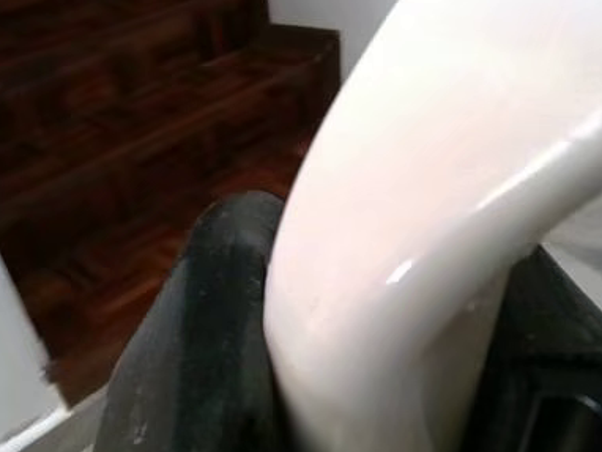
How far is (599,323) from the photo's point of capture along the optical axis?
70mm

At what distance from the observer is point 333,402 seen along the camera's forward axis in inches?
2.33

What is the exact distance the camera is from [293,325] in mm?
60

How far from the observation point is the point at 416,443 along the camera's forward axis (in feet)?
0.210

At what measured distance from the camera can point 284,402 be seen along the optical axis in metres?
0.062

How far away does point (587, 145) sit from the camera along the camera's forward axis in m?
0.062

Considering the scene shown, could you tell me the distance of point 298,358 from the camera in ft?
0.196

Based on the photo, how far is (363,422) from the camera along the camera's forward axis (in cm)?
6.0

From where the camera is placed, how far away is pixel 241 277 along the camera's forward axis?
6.7 centimetres
